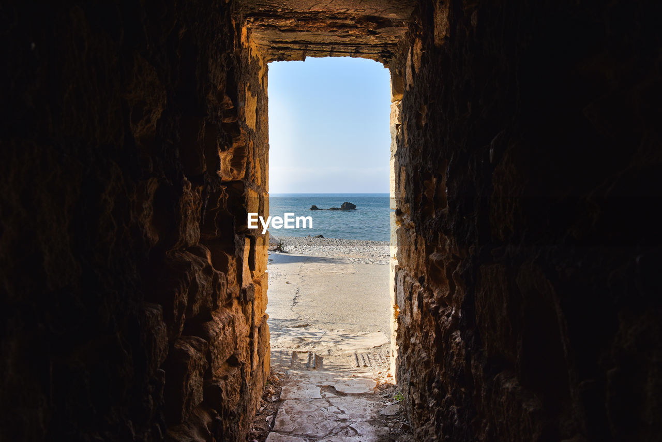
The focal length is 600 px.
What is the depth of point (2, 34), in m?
2.182
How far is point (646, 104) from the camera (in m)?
2.186
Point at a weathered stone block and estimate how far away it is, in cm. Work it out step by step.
Location: (184, 377)
Endpoints: (175, 423), (193, 336)
Span in pixels = √((193 - 175)² + (423 - 336)²) = 89 px
Actual span ≈ 35.0 cm
Depth = focal length × actual span / span in pixels = 600 × 35.0 / 89 = 236.0 cm
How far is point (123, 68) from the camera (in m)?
2.277
